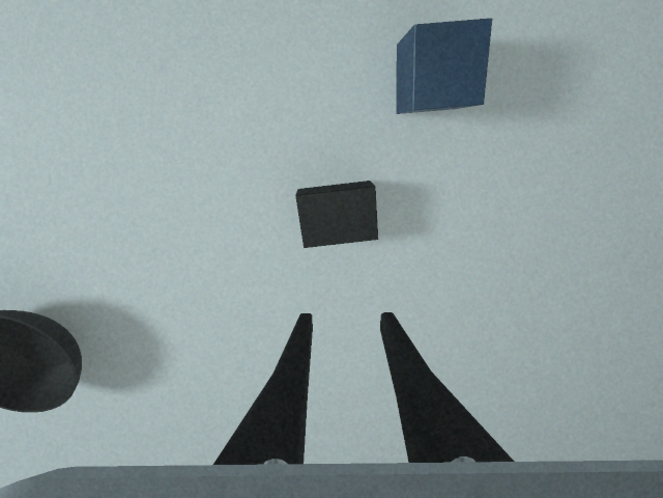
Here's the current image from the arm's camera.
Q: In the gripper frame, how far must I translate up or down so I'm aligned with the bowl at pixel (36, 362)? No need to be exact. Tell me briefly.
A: It's 0.17 metres down.
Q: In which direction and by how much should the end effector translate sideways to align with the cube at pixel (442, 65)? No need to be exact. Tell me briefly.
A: 0.07 metres right or so.
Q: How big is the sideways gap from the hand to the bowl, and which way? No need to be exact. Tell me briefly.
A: It comes to 0.34 metres left.
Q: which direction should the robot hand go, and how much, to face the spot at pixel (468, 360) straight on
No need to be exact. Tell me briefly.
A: Just 0.16 metres right and 0.19 metres down.
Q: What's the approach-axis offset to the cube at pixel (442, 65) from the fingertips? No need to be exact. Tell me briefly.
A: Close to 0.13 metres.
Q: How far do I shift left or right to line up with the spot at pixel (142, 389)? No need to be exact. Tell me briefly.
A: 0.23 metres left, approximately.
